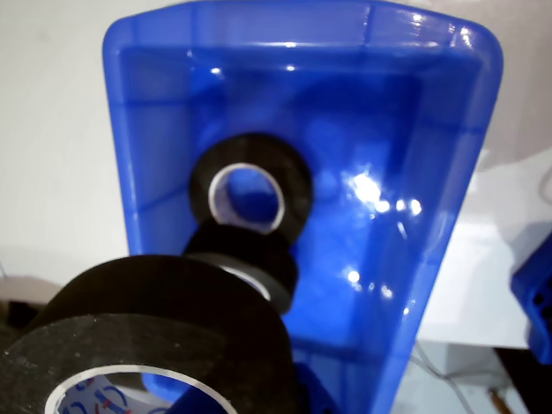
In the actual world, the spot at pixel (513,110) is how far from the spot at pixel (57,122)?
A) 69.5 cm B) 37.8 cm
B) 37.8 cm
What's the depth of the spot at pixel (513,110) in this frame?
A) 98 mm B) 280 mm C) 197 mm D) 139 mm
D) 139 mm
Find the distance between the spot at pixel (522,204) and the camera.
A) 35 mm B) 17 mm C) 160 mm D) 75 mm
C) 160 mm
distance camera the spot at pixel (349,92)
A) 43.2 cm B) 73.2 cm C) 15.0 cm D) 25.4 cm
C) 15.0 cm
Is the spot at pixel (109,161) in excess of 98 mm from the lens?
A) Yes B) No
A) Yes
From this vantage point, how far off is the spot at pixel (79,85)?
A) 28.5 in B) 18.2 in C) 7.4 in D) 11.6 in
C) 7.4 in
